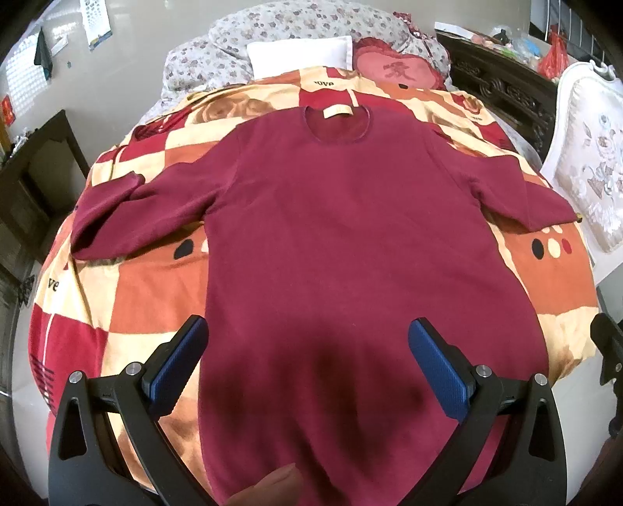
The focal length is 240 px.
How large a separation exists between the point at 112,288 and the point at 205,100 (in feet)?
1.392

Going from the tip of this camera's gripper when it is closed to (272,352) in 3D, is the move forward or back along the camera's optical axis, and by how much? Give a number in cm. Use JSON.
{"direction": "forward", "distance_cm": 4.9}

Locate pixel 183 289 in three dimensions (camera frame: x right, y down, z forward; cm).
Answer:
(-12.7, 3.7, 21.9)

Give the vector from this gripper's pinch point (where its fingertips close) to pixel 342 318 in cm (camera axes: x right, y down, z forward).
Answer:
(2.9, 2.0, 6.4)

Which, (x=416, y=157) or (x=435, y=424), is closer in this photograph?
(x=435, y=424)

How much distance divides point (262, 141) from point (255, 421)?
343mm

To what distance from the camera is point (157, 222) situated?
0.239 metres

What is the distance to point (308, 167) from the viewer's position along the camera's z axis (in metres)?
0.291

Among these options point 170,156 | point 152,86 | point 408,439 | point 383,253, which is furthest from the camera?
point 152,86

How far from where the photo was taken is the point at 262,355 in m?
0.178

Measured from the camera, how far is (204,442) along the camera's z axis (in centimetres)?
12.9

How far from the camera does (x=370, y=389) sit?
15.8 centimetres

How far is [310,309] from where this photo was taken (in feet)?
0.659

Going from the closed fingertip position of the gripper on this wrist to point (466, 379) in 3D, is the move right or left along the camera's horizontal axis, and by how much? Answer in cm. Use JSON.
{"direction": "right", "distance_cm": 5.3}

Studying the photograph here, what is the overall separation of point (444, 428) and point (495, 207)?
281mm

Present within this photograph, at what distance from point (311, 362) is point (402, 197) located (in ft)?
0.668

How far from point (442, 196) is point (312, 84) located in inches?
17.71

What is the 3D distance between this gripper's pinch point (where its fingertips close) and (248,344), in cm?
8.3

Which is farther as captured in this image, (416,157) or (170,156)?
(170,156)

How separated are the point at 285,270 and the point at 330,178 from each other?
0.126 metres

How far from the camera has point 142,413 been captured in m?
0.043

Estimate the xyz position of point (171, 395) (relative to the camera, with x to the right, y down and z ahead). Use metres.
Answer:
(-0.049, 0.051, 0.065)

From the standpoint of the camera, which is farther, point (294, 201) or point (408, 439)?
point (294, 201)

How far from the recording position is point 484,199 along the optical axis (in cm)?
25.8

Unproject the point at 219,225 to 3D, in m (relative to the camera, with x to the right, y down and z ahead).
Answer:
(-0.096, -0.030, 0.247)

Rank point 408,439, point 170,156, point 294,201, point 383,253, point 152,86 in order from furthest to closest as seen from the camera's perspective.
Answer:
point 152,86
point 170,156
point 294,201
point 383,253
point 408,439

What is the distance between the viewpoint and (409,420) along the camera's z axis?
13.9 centimetres
